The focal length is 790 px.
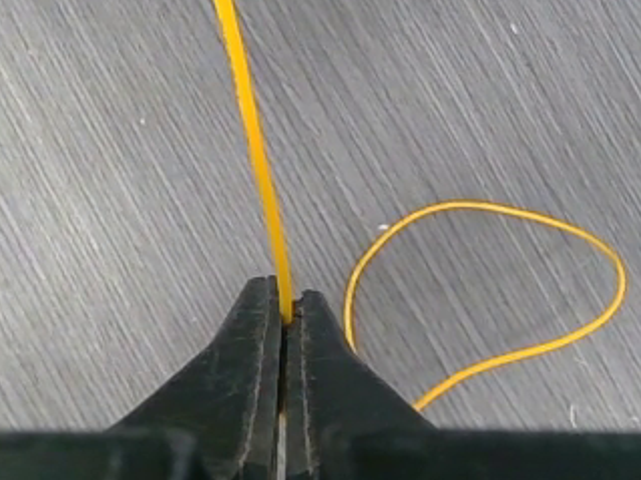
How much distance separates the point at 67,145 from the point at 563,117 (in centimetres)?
18.0

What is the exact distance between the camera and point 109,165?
0.265m

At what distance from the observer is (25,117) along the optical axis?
0.262 m

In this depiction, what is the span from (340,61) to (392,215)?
5.9cm

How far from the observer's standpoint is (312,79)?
0.917 ft

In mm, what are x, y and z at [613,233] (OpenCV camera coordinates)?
(109, -2, 294)

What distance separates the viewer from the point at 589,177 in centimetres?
29.4

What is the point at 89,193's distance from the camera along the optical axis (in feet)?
0.864

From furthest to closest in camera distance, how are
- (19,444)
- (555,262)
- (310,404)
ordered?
1. (555,262)
2. (310,404)
3. (19,444)

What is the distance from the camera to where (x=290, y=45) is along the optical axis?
279mm

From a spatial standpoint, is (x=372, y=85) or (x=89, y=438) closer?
(x=89, y=438)

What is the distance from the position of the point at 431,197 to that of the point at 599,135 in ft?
0.232

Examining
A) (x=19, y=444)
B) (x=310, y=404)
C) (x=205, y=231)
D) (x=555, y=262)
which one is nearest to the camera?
(x=19, y=444)

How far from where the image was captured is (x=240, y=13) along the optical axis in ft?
0.908

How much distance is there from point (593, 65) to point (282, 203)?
0.131 meters

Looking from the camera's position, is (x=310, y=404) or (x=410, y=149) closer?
(x=310, y=404)

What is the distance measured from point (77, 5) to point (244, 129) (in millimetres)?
72

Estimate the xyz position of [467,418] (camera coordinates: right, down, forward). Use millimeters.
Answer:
(51, 62, 279)

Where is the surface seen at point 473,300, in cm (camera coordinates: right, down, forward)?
(5.4, 2.1, 28.3)

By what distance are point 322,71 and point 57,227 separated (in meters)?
0.107

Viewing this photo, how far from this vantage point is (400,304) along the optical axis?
0.278 metres

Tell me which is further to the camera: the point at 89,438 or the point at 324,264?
the point at 324,264

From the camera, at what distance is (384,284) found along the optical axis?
278mm
